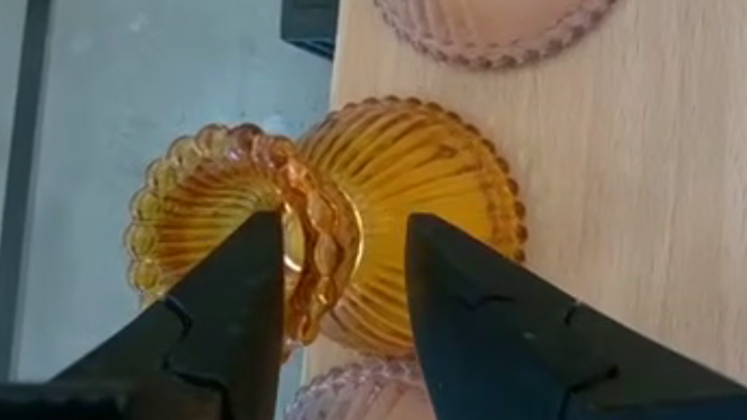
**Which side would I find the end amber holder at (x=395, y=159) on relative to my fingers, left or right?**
right

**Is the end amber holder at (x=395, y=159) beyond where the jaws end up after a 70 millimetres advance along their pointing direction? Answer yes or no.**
no

